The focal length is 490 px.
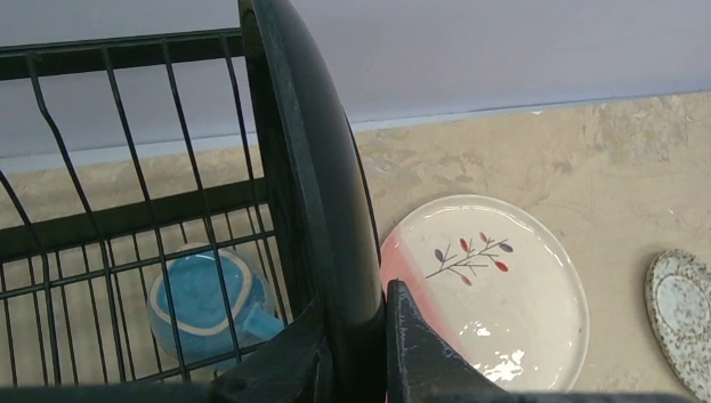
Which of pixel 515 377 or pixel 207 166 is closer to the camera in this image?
pixel 515 377

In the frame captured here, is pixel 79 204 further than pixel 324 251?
Yes

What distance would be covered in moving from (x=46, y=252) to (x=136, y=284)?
6.5cm

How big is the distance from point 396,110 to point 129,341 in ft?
1.015

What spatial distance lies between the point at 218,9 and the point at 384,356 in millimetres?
294

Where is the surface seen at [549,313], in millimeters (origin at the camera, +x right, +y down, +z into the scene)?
(181, 104, 444)

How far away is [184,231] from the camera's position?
0.415 meters

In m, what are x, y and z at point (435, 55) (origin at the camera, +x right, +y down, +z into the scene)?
(0.070, -0.127, 0.424)

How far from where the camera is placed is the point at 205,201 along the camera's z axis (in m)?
0.371

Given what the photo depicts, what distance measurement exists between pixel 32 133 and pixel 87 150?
0.042m

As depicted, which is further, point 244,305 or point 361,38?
point 361,38

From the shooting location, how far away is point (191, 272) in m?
0.289

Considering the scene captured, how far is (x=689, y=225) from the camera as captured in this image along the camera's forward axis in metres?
0.515

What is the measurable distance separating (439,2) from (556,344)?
0.311 meters

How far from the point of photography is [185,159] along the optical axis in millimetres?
447

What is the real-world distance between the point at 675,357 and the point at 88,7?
1.840 ft

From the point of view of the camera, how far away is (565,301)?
0.450 meters

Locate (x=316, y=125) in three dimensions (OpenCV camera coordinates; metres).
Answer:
(-0.008, -0.016, 0.108)

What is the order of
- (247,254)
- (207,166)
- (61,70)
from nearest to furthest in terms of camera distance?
(61,70) → (247,254) → (207,166)

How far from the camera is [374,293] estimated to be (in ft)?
0.348

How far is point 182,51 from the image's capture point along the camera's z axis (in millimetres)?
220

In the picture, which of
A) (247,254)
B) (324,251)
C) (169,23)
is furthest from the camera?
(247,254)

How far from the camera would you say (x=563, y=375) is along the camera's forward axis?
424 mm
